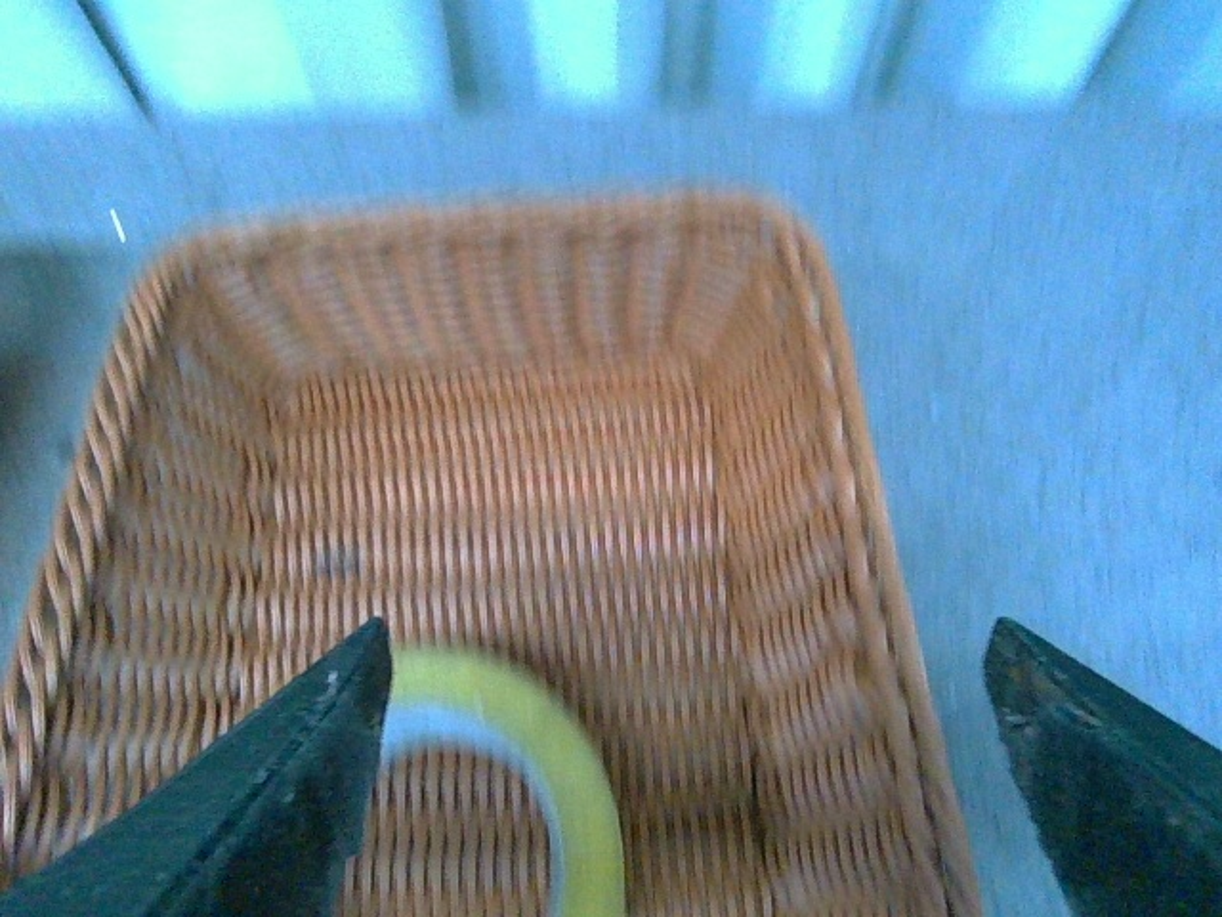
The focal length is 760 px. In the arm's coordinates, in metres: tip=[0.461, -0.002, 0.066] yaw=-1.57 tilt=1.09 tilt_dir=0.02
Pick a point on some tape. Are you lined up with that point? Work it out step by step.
Tape: at (573, 784)
Spot straight below the gripper: (656, 811)
Gap right in the image ~ -0.021 m
Gap up in the image ~ -0.001 m
Image right, in the arm's axes = (cos(yaw), sin(yaw)) = (cos(-1.57), sin(-1.57)) = (0.001, -1.000)
Image up, in the arm's axes = (-sin(yaw), cos(yaw)) = (1.000, 0.001)
Move = gap right * image right + gap up * image up = -0.021 * (0.001, -1.000) + (-0.001) * (1.000, 0.001) = (-0.001, 0.021) m
Goal = tip + move = (0.461, -0.002) + (-0.001, 0.021) = (0.460, 0.019) m
Distance to move = sqrt((-0.001)**2 + 0.021**2) = 0.021 m
Lined up (within 0.02 m)? 0.021 >= 0.02, so no
